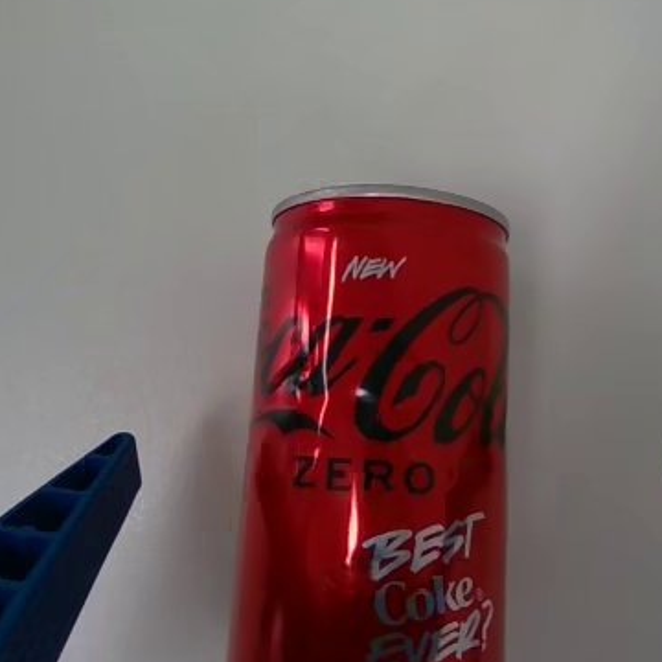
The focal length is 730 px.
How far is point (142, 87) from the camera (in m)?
0.19
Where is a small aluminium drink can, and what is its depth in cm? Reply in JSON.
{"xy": [376, 506], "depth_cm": 12.1}
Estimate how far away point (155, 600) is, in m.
0.16
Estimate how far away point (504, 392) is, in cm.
14.2
